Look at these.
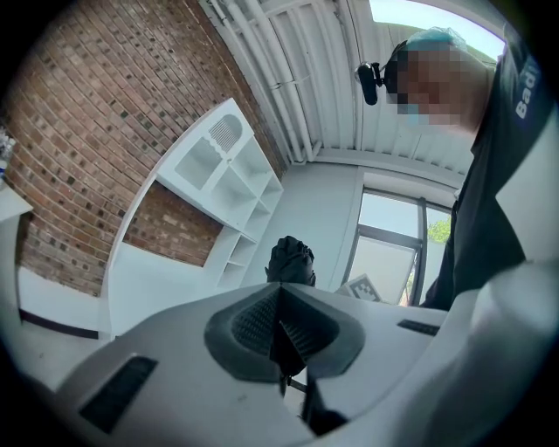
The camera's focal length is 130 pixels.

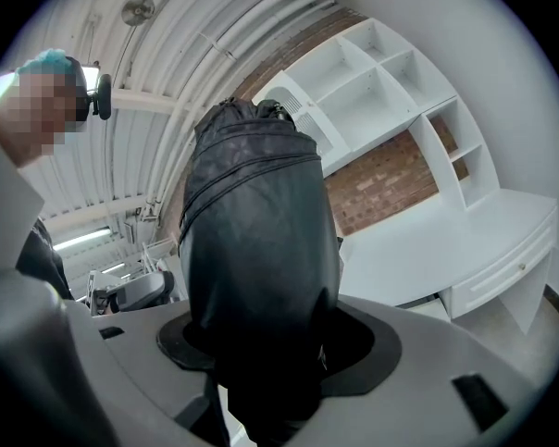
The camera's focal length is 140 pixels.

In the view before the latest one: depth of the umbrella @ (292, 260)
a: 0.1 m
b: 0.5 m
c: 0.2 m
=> c
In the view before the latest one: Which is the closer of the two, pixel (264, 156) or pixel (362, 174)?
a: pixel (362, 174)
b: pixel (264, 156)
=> b
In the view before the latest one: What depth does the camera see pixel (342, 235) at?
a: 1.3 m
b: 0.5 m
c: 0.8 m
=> a
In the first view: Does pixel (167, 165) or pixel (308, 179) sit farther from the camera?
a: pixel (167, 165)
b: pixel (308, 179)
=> b
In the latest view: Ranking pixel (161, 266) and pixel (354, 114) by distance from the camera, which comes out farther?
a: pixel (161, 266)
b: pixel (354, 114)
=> a
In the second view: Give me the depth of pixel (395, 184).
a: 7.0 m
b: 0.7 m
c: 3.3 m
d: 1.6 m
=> b
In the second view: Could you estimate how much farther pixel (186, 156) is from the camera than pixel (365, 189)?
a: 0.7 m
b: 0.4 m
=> a
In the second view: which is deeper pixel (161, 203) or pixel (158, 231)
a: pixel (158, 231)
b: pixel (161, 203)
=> a
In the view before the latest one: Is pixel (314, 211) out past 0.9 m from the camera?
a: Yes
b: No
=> a
